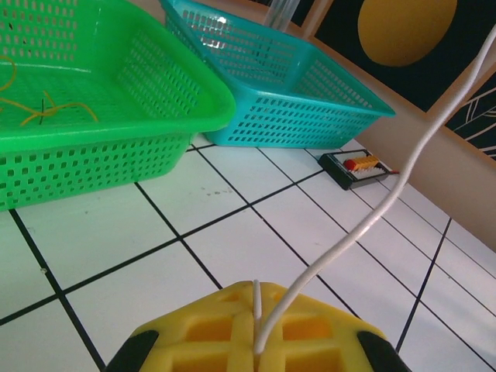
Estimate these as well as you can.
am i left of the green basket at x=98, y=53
No
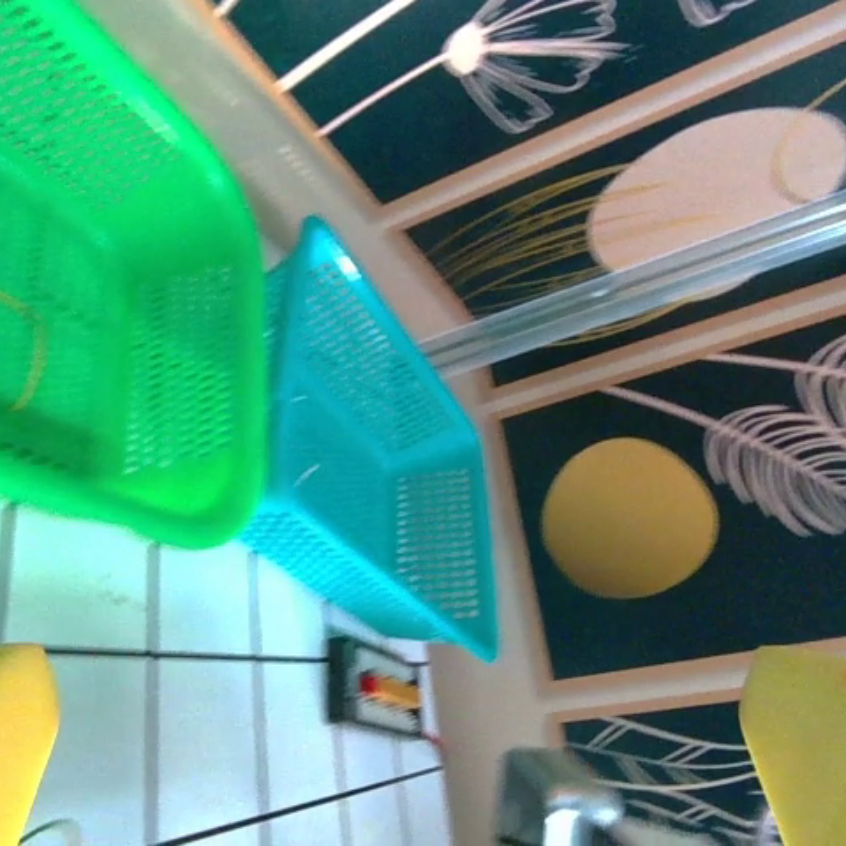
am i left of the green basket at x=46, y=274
No
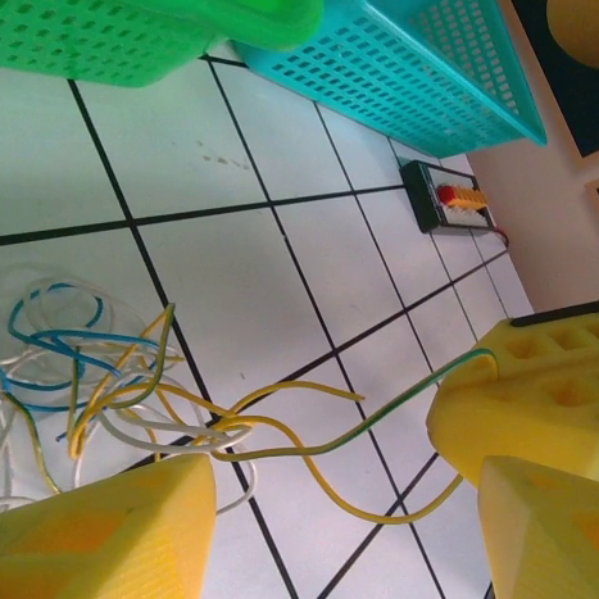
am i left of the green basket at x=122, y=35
No
